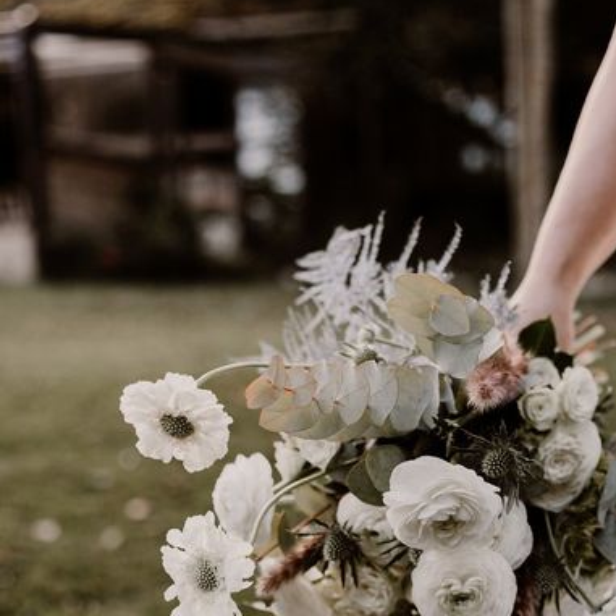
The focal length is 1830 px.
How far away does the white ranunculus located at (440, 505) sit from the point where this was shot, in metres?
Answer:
Approximately 1.057 m.
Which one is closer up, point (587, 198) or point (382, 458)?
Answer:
Point (382, 458).
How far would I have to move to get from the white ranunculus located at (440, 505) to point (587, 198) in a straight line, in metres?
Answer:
Approximately 0.294 m.
